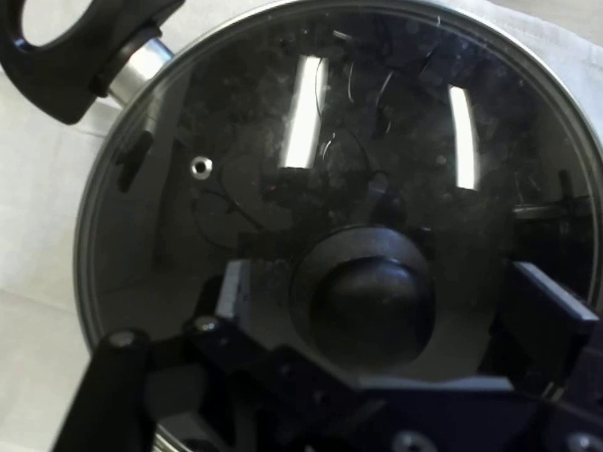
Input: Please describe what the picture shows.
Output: The picture shows a piece of cookware with a black handle and a reflective glass lid on a pale surface, with parts of a dark gripper in the foreground.
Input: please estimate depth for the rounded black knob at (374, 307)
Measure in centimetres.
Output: 16.9 centimeters
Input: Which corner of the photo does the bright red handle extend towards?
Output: Upper left, but the handle is black.
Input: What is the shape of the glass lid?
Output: The glass lid is round.
